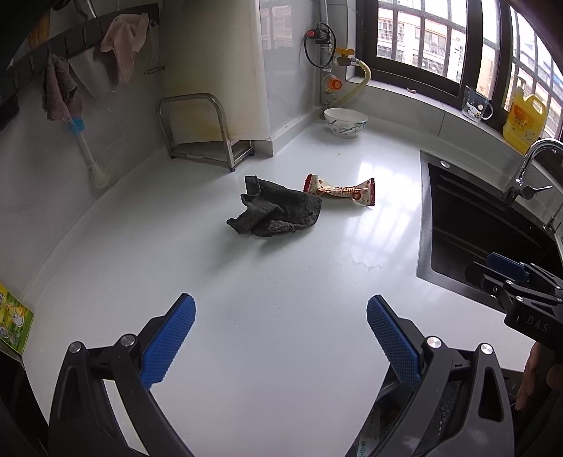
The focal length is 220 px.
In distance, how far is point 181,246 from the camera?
30.0 cm

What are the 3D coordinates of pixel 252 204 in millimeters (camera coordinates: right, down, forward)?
(-35, -37, 256)

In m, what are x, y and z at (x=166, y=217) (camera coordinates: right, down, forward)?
(-0.204, -0.033, 0.343)

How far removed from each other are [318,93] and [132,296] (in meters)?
0.69

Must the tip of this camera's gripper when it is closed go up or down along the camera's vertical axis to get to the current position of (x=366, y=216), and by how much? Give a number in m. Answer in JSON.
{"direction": "up", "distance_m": 0.067}

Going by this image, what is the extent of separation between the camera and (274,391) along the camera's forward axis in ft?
0.58

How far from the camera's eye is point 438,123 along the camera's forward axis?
0.44 metres

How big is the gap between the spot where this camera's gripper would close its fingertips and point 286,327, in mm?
113

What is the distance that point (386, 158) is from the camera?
0.45m

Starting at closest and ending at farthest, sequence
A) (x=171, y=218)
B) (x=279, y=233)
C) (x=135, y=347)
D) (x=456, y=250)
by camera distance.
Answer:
1. (x=135, y=347)
2. (x=279, y=233)
3. (x=171, y=218)
4. (x=456, y=250)

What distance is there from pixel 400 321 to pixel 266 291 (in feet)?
0.61

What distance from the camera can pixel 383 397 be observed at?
0.16m

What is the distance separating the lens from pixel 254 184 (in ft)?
0.94

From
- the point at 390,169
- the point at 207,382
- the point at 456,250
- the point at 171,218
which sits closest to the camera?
the point at 207,382

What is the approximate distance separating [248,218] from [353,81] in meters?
0.58

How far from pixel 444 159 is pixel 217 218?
24.66 inches

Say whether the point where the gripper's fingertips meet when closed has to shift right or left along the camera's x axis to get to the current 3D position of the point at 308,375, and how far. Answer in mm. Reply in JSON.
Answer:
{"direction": "right", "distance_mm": 27}

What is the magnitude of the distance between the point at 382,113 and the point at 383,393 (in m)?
0.68

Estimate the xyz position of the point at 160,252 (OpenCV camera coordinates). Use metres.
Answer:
(-0.186, 0.025, 0.293)

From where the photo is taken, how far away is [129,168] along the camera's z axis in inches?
15.43

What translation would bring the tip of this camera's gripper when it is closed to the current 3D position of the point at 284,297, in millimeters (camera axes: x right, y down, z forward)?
(4, 37, 116)

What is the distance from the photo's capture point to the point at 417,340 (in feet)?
0.22

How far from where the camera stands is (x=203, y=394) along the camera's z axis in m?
0.17

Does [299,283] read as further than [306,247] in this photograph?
No

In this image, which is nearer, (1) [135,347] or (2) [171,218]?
(1) [135,347]

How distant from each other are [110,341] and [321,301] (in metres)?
0.29

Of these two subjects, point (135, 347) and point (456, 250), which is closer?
point (135, 347)
